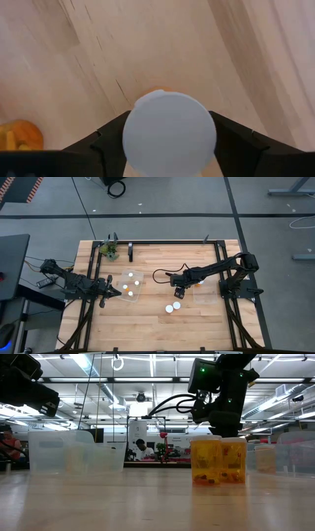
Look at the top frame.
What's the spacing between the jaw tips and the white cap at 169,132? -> That's about 3.7 cm.
